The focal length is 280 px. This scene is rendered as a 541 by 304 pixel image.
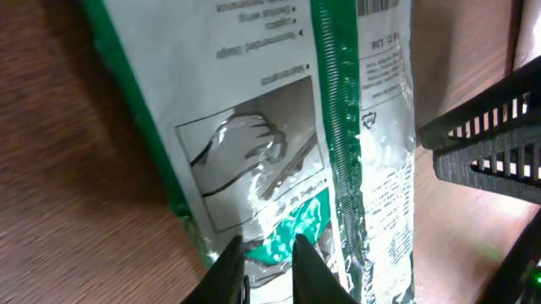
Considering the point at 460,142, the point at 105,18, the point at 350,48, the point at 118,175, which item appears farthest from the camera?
the point at 460,142

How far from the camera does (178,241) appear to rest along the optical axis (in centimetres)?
10.4

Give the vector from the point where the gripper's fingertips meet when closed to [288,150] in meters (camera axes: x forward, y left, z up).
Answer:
(0.008, -0.007, 0.034)

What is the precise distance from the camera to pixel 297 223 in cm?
11.5

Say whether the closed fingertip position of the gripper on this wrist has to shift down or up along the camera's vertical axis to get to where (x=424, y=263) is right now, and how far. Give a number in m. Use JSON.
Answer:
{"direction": "down", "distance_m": 0.060}

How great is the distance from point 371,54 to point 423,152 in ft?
0.326

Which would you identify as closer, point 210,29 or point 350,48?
point 210,29

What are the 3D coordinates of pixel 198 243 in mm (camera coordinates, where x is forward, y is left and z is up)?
(94, 25, -31)

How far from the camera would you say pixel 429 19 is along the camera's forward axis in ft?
0.524

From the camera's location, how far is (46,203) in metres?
0.079

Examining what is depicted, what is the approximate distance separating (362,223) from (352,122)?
5.6cm

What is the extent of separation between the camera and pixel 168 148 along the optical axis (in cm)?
7.9

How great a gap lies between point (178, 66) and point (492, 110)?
0.572 feet

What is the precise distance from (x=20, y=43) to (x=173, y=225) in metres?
0.069

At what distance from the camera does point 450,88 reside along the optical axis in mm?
189

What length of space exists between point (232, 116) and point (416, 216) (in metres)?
0.177

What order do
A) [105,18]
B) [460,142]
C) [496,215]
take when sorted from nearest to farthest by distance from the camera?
[105,18]
[460,142]
[496,215]

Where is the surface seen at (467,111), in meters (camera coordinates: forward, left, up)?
(0.164, -0.118, 0.024)

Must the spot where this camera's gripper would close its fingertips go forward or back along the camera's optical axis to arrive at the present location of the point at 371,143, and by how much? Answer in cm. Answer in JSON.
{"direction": "forward", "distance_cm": 4.0}

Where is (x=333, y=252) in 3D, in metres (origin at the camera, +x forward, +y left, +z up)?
(0.135, -0.031, -0.050)

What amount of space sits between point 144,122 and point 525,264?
1.779ft

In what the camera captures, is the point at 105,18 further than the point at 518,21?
No

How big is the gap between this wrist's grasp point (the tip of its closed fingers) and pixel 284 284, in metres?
0.035

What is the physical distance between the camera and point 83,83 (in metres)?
0.078

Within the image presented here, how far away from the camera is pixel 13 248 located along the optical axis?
7.7 centimetres

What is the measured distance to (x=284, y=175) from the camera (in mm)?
104

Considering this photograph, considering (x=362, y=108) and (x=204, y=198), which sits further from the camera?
(x=362, y=108)
